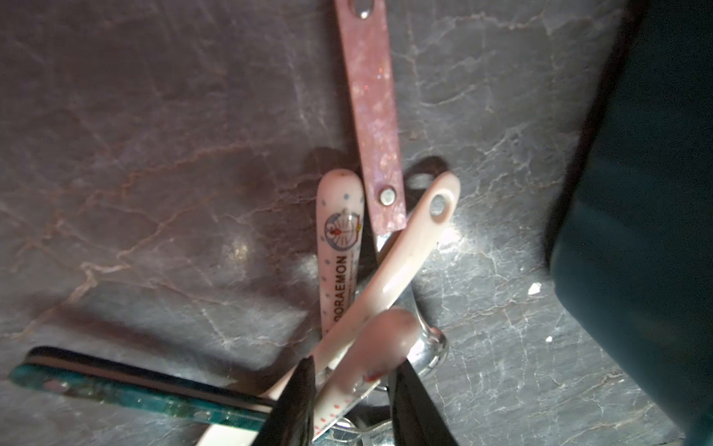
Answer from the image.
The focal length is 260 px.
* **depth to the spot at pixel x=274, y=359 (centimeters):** 12
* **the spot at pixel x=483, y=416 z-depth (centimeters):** 18
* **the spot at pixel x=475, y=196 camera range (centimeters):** 10
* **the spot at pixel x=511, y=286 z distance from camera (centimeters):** 13
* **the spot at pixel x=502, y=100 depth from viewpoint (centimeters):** 9
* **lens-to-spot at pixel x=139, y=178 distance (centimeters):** 8
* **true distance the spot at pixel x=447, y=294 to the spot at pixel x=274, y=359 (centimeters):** 8
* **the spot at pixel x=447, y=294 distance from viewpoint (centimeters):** 12
